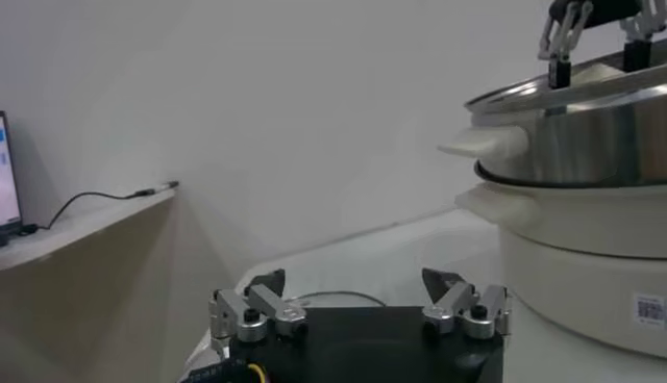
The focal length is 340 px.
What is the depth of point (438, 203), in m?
0.695
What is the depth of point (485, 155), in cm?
27.4
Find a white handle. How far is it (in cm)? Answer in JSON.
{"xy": [498, 143], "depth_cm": 26.9}
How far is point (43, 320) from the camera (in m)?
0.803
